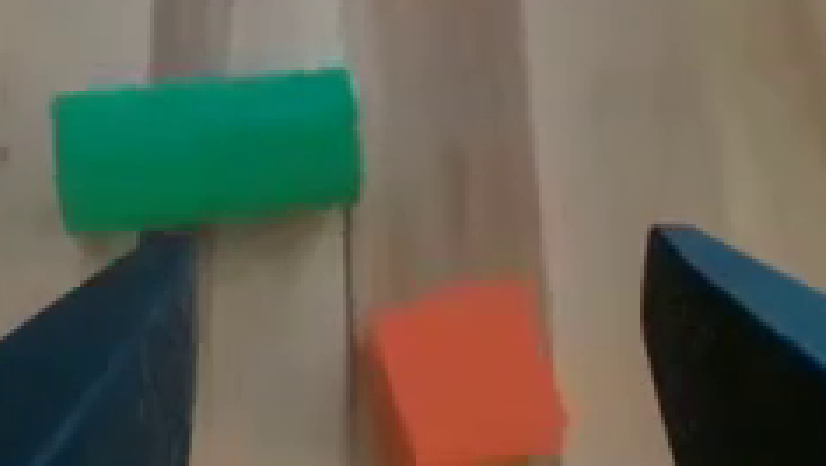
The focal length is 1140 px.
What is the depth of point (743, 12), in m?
0.280
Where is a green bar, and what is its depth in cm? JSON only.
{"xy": [204, 152], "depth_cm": 23.0}
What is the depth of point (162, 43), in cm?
26.6
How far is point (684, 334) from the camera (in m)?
0.095
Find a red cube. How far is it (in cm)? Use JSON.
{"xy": [463, 383], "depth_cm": 20.9}
